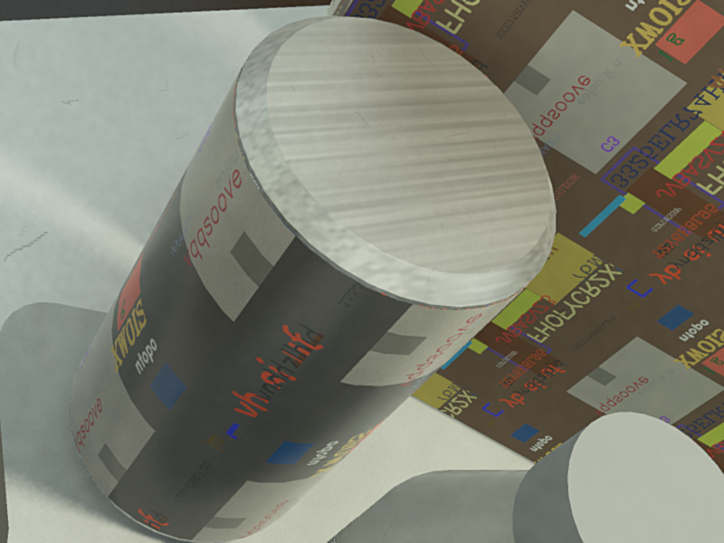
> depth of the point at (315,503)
0.289 m
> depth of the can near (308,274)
0.181 m
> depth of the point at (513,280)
0.191 m
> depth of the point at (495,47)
0.230 m
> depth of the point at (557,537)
0.138 m
